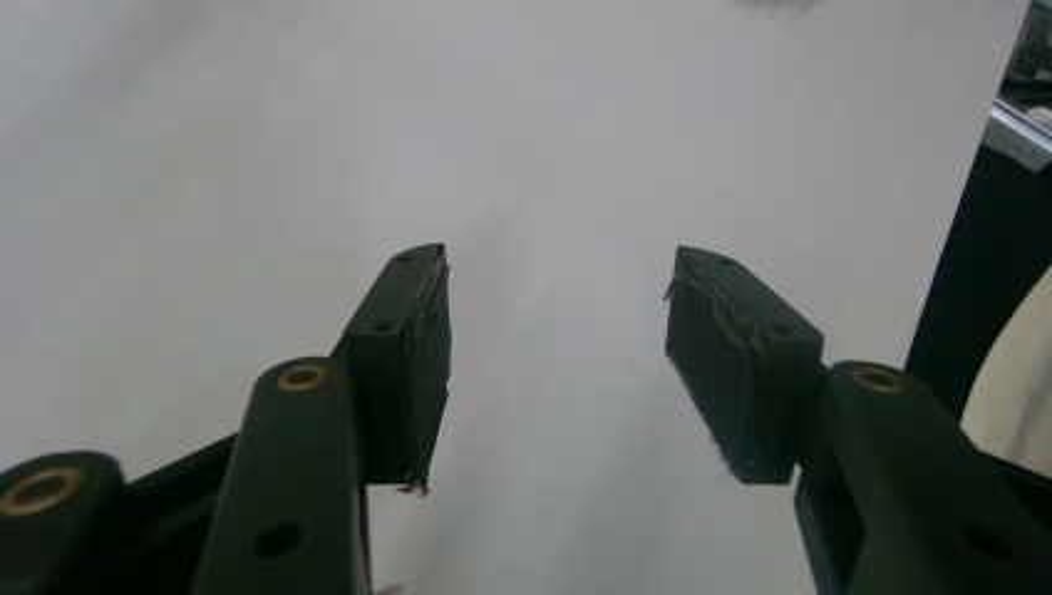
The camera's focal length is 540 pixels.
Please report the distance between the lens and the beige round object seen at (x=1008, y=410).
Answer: 26.3 centimeters.
